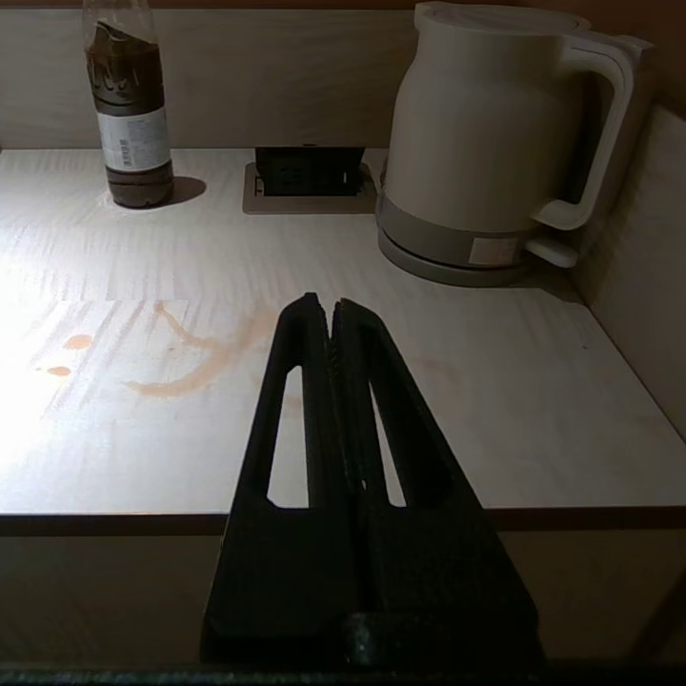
If you cut the photo vertically between the kettle seen at (488, 112) and the white tag seen at (132, 134), would the white tag seen at (132, 134) be on the left-hand piece?
A: yes
B: no
Answer: A
Shifting the kettle seen at (488, 112) which way, right or left in the camera view, would widen the horizontal gap between it and the white tag seen at (132, 134)?
A: left
B: right
Answer: B
